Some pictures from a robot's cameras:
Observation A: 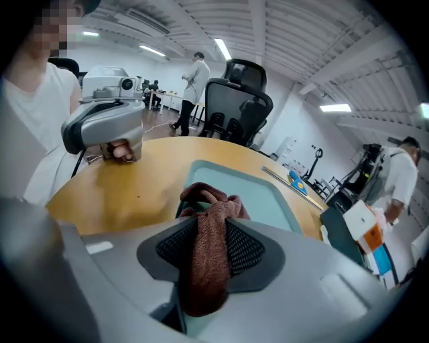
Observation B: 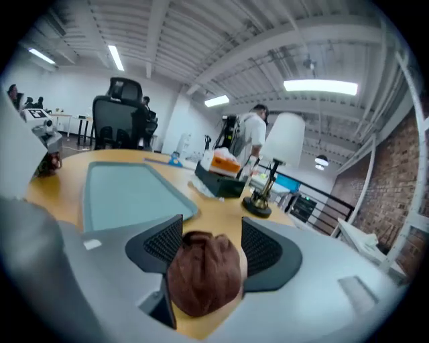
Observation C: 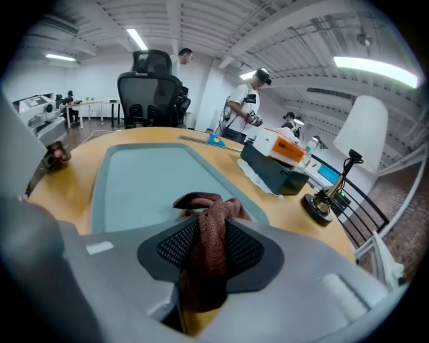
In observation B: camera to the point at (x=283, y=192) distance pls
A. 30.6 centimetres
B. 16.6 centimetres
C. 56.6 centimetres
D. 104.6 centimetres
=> D
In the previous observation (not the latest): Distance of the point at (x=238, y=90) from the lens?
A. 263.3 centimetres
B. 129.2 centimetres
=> A
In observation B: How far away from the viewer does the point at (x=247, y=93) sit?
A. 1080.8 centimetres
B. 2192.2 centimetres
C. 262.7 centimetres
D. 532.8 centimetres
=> C
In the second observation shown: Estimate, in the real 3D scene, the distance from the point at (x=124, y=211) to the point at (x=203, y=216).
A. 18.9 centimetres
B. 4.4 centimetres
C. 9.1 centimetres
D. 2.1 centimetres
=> A
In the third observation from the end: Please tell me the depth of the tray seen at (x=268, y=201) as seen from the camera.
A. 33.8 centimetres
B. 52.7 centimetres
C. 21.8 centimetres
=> C
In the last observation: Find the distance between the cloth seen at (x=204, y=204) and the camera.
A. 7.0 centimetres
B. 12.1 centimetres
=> B
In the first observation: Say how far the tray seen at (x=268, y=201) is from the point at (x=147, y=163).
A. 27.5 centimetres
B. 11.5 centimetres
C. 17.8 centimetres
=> A
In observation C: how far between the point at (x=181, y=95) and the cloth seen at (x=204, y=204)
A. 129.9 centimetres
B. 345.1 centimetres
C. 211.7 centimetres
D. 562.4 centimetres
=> C
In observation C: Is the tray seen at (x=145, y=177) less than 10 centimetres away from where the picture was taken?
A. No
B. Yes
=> A
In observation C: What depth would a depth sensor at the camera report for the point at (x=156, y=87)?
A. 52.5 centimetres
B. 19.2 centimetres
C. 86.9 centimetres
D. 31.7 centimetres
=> A
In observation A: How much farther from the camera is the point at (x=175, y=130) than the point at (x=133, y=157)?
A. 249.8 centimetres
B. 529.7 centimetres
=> A
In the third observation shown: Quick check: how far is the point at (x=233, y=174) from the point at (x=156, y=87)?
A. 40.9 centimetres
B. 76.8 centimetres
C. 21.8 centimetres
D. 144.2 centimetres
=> B
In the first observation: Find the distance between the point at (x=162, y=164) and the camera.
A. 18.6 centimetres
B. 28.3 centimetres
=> A
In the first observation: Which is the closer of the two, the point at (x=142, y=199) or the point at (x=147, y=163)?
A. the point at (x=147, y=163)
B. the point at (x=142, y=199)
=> B
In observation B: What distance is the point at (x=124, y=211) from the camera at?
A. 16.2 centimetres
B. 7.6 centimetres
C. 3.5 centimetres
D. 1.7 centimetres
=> A
